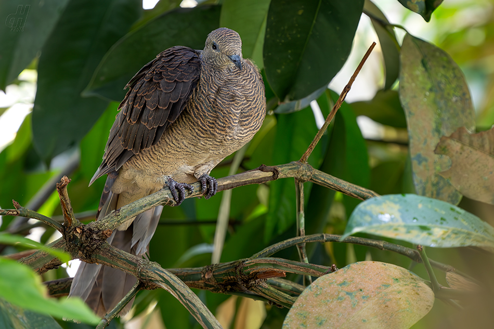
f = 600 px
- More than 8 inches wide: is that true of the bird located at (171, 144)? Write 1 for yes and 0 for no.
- 0
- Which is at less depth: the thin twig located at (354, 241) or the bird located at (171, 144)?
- the thin twig
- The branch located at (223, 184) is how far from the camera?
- 22.9 inches
